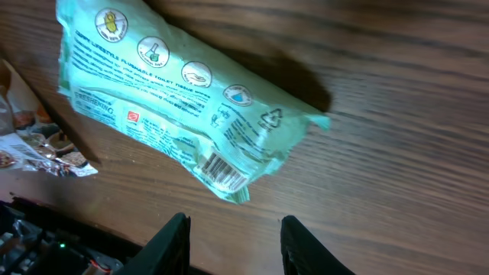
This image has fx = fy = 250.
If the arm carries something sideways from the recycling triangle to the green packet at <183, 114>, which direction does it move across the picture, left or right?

left

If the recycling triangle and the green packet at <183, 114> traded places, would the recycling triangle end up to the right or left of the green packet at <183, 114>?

left

